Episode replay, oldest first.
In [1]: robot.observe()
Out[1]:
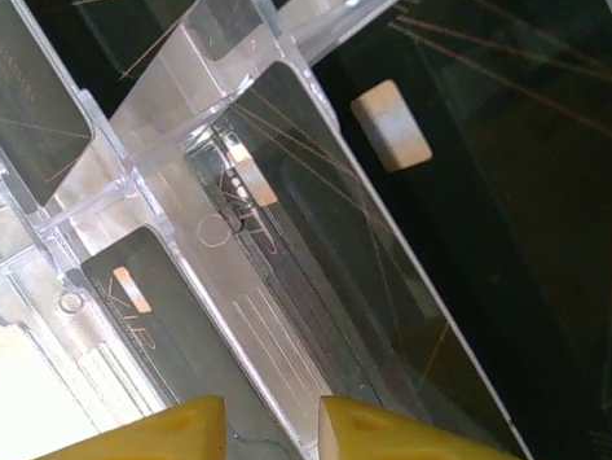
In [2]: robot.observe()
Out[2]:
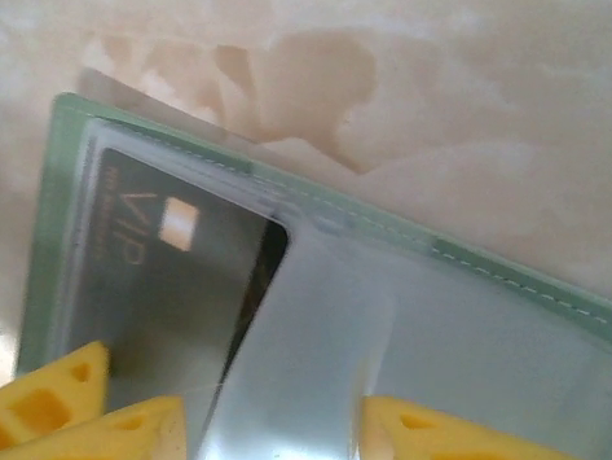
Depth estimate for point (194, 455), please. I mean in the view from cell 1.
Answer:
6.9 centimetres
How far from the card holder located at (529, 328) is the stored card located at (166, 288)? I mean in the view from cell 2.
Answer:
7.9 centimetres
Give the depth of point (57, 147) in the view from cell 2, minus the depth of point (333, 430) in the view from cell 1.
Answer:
6.0 centimetres
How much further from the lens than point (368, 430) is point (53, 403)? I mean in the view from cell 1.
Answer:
7.0 centimetres
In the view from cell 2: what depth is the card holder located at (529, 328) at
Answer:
9.9 centimetres
